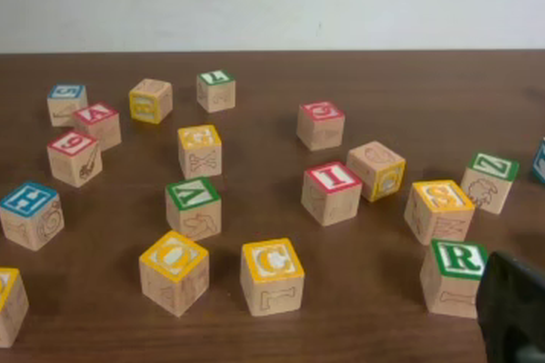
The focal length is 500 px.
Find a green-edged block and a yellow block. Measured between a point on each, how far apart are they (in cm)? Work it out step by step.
Green-edged block: pixel (191, 192), depth ≈ 34.0 cm
Yellow block: pixel (272, 258), depth ≈ 29.1 cm
Offset in the image plane ≈ 5.8 cm
Depth offset = 34.0 − 29.1 = 4.9 cm
Distance = √(offset in the image plane² + depth offset²) = √(5.8² + 4.9²) = 7.6 cm
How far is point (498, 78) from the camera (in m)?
0.57
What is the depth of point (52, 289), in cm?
30.8
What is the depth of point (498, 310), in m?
0.09
